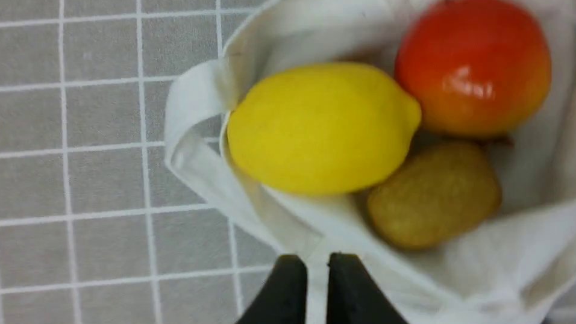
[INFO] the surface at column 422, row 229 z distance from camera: 9.5 inches
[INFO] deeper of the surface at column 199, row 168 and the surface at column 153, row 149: The surface at column 153, row 149
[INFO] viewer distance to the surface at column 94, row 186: 12.8 inches
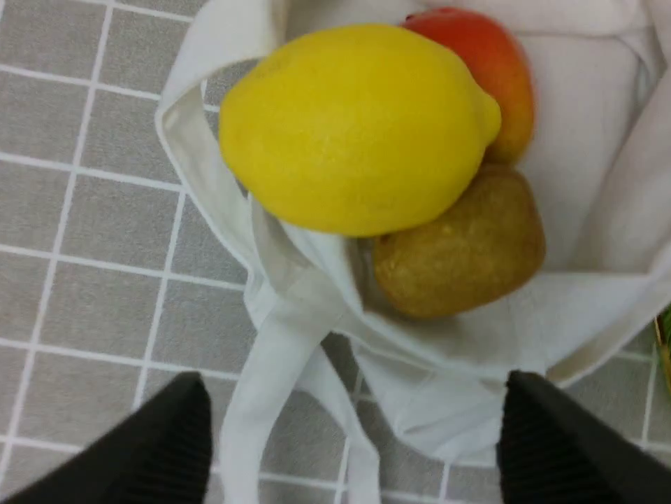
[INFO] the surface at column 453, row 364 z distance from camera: 8.8 inches
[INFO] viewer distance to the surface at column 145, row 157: 11.1 inches
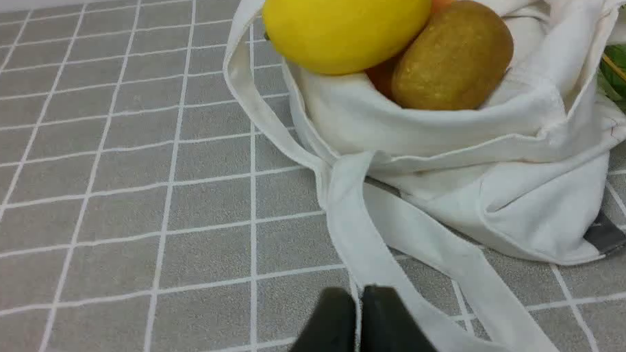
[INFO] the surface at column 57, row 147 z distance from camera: 15.3 inches
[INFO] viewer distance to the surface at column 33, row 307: 11.7 inches
